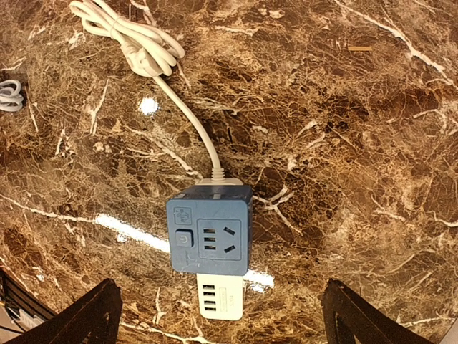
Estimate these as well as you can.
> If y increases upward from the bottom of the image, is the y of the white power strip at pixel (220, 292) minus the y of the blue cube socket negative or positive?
Negative.
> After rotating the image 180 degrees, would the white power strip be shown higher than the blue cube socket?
Yes.
